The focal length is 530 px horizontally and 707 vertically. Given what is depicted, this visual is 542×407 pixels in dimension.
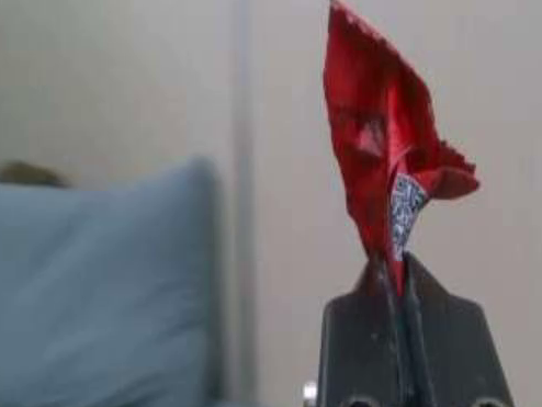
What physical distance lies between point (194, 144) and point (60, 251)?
32.4 centimetres

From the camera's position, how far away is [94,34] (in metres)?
1.406

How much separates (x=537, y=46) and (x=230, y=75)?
1.989 ft

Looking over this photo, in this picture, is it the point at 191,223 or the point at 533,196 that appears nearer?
the point at 533,196

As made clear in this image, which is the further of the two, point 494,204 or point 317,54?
point 317,54

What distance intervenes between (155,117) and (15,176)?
0.403 metres

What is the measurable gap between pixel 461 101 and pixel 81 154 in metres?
1.022

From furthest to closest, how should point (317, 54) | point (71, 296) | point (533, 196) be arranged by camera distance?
point (71, 296) → point (317, 54) → point (533, 196)

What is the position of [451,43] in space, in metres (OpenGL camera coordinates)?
(0.288, 0.191, -0.832)

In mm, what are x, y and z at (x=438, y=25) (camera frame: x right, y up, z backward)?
(269, 214, -845)

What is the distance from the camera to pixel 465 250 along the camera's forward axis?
0.833 metres

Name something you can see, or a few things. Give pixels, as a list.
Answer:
- scrap [388, 166]

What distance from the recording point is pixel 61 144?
1531mm

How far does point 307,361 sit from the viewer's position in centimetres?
104.9

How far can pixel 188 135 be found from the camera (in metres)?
1.228

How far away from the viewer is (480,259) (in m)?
0.819

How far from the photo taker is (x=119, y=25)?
1346 mm

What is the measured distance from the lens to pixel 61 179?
5.051 feet
